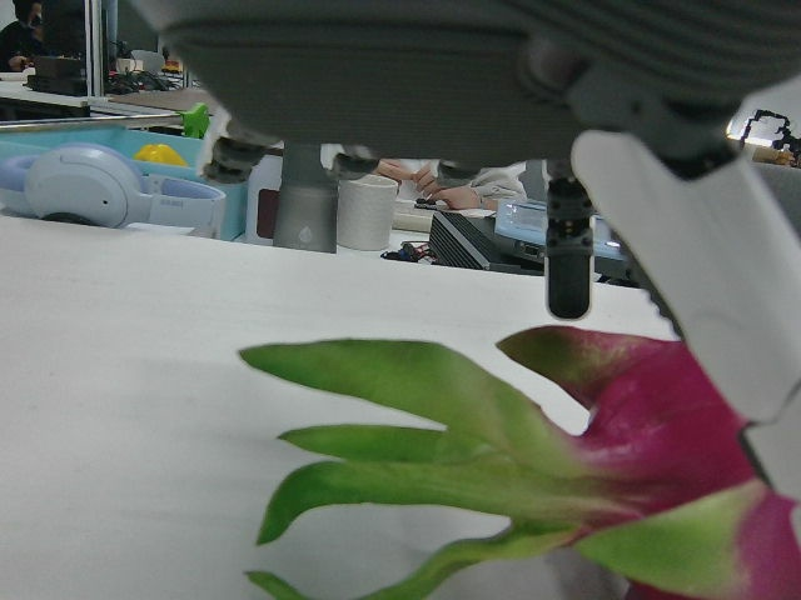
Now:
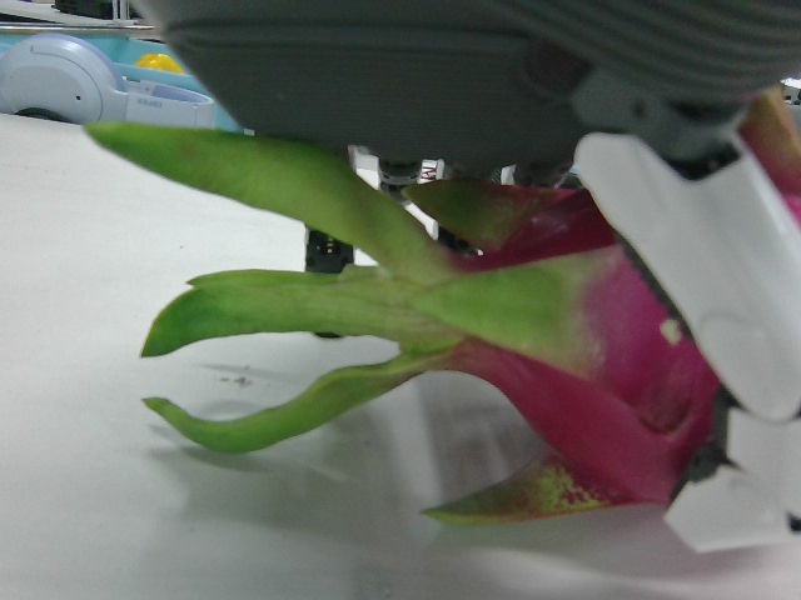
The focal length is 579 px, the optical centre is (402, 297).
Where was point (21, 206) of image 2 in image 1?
[84, 324]
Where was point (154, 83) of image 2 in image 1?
[162, 176]
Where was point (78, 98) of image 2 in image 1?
[105, 202]
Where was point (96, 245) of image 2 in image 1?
[168, 362]
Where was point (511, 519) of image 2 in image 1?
out of view
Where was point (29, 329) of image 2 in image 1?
[138, 460]
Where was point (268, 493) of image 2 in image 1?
out of view
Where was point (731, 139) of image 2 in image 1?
on the gripper
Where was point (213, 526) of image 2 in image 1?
out of view
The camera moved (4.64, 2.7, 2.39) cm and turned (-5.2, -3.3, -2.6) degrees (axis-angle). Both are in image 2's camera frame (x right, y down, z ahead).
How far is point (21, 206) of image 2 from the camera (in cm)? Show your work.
Same point in image 1: (84, 324)
Lens distortion: small
Without the rotation = (84, 324) rotated by (5.2, 3.3, 2.6) degrees = (126, 258)
Parallax in x = 126 - 21 = 105 px
Pixels from centre = 126 - 402 = -276 px
Depth = (focal length · move right - pixels from centre · move ahead) / parallax = (579 · 4.64 - (-276) · 2.39) / 105 = (2686.56 - (-659.64)) / 105 = 3346.2 / 105 = 31.9 cm
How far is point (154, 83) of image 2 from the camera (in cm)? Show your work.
Same point in image 1: (162, 176)
Lens distortion: small
Without the rotation = (162, 176) rotated by (5.2, 3.3, 2.6) degrees = (202, 113)
Parallax in x = 202 - 154 = 48 px
Pixels from centre = 202 - 402 = -200 px
Depth = (focal length · move right - pixels from centre · move ahead) / parallax = (579 · 4.64 - (-200) · 2.39) / 48 = (2686.56 - (-478)) / 48 = 3164.56 / 48 = 65.9 cm
